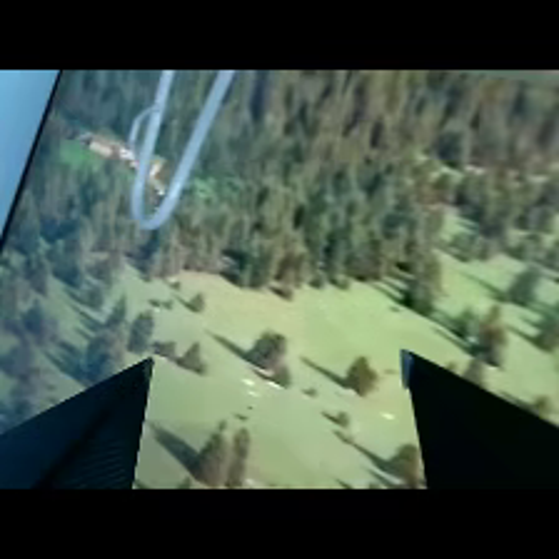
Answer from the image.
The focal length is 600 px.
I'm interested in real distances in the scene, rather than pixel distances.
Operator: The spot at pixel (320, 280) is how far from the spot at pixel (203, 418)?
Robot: They're about 100mm apart.
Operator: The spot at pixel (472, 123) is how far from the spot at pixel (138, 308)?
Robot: They're about 202mm apart.
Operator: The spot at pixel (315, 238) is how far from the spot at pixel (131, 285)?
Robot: They're about 108mm apart.
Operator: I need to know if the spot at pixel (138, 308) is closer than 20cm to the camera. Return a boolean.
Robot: false
